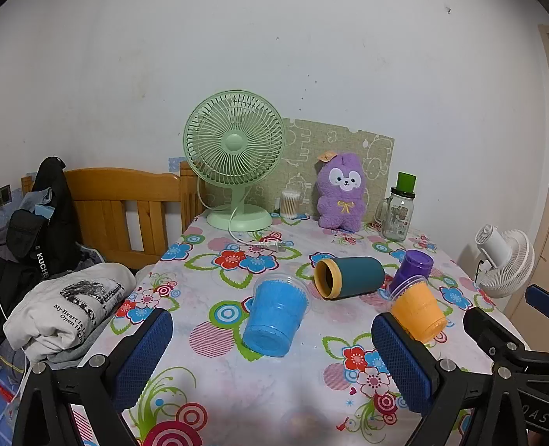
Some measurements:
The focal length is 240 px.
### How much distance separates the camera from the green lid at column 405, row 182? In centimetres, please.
55.6

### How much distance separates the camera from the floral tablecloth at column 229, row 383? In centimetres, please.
20.2

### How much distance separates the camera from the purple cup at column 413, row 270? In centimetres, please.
32.7

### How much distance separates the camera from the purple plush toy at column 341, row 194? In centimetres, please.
61.0

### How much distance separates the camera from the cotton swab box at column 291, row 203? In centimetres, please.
67.8

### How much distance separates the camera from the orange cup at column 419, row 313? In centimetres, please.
25.5

